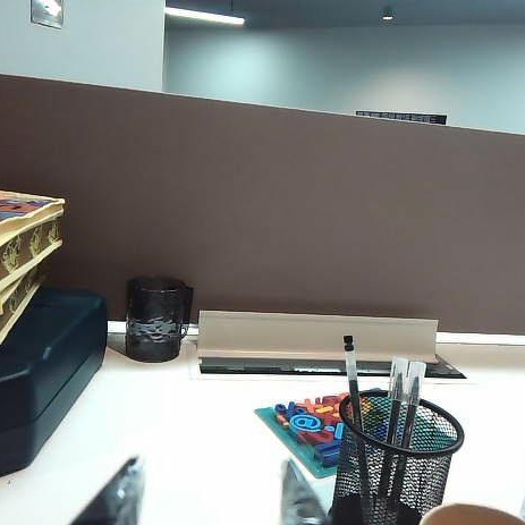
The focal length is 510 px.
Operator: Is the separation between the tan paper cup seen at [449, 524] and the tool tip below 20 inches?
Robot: yes
